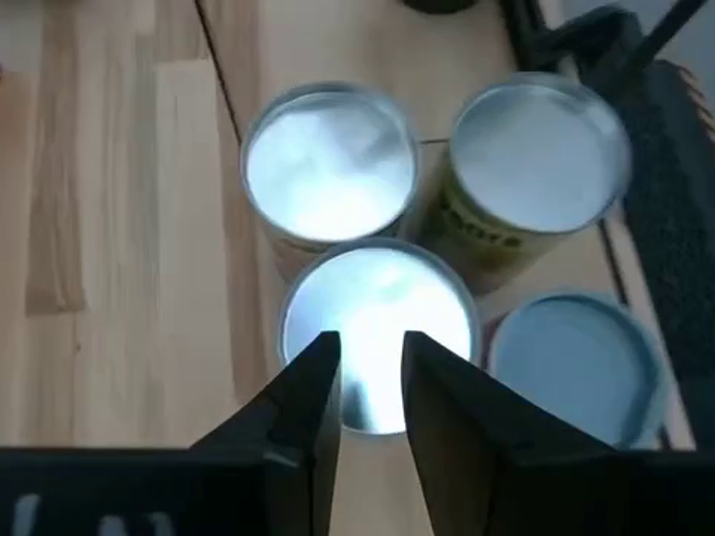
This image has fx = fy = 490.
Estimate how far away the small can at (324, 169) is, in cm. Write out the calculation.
Real size ≈ 6.7 cm
Edges: (250, 201), (410, 133)
Apparent size = √((410 − 250)² + (201 − 133)²) = 174 px
Depth = focal length × real size / apparent size = 490 × 6.7 / 174 = 18.9 cm
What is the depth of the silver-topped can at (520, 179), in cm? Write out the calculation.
Real size ≈ 6.1 cm
Edges: (457, 121), (576, 230)
Apparent size = √((576 − 457)² + (230 − 121)²) = 161 px
Depth = focal length × real size / apparent size = 490 × 6.1 / 161 = 18.6 cm
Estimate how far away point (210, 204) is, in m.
0.332
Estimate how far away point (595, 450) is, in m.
0.060
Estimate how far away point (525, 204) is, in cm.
18.1
